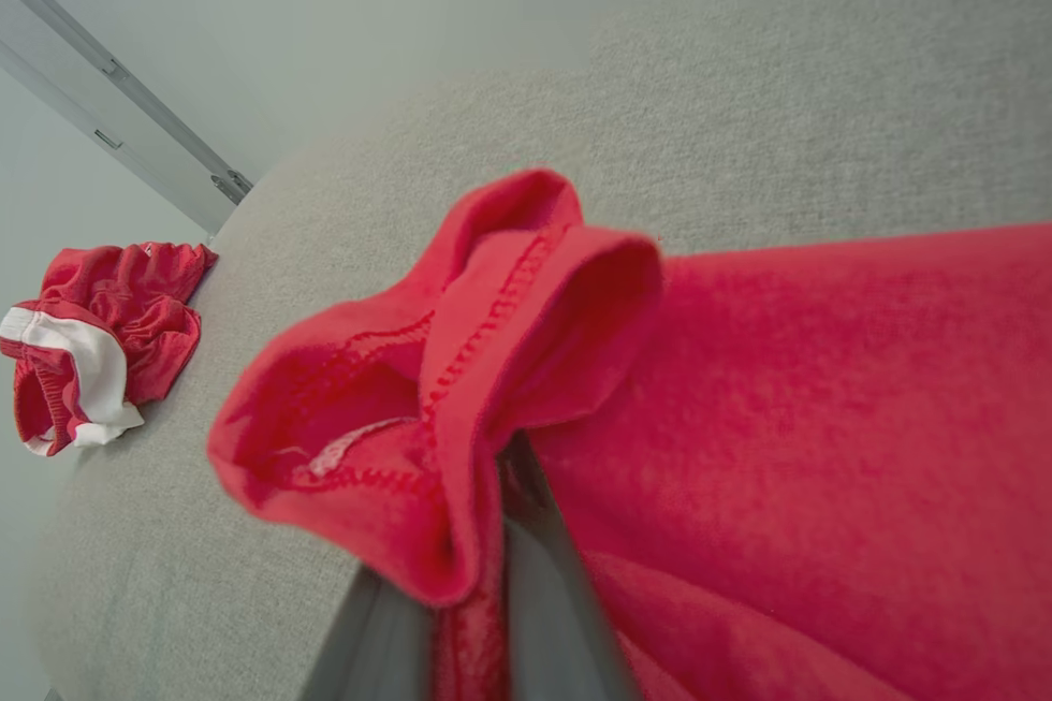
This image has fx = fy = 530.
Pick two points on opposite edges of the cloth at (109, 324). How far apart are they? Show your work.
True size: about 13.5 cm
Endpoints: (103, 247), (119, 435)
Apparent size = sqrt((119 - 103)^2 + (435 - 247)^2) = 189 px
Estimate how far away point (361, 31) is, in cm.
73.2
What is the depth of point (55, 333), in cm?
30.6
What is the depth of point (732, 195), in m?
0.171
